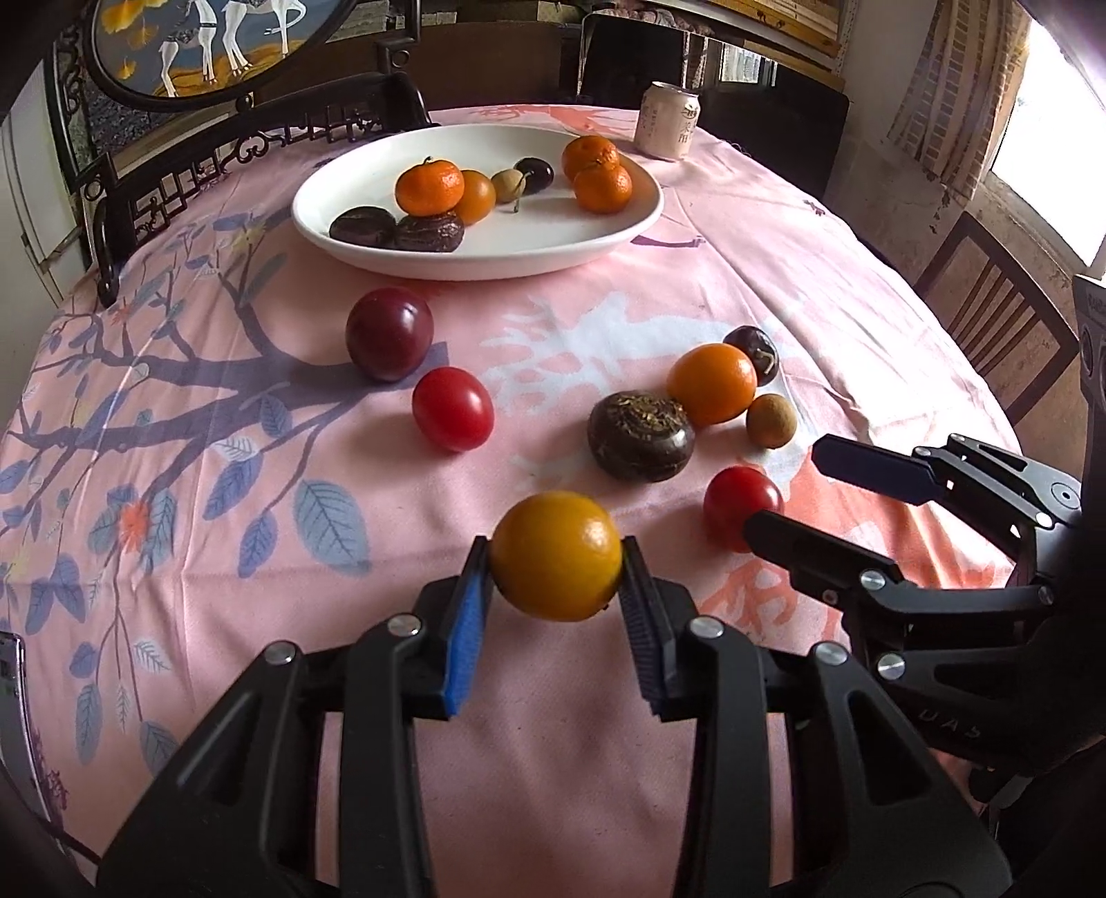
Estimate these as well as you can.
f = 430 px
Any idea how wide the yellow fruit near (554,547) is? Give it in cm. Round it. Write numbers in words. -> Three centimetres.
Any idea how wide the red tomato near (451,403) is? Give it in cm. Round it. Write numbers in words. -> Three centimetres.
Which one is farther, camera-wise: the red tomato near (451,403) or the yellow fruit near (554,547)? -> The red tomato.
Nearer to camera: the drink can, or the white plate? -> The white plate.
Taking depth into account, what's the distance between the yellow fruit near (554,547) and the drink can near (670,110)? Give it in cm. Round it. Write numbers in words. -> Forty-six centimetres.
